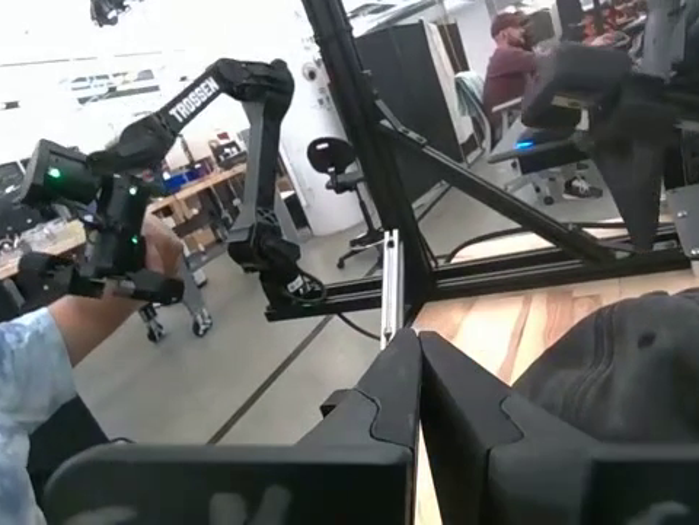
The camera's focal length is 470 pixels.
camera range to the surface at (507, 381): 412 mm
range to the surface at (520, 169): 1005 mm
the surface at (507, 381) to the surface at (280, 267) straight line: 411 mm
the surface at (554, 248) range from camera: 575 mm
distance camera to the surface at (257, 218): 714 mm
real distance the surface at (520, 169) to the surface at (322, 45): 622 mm
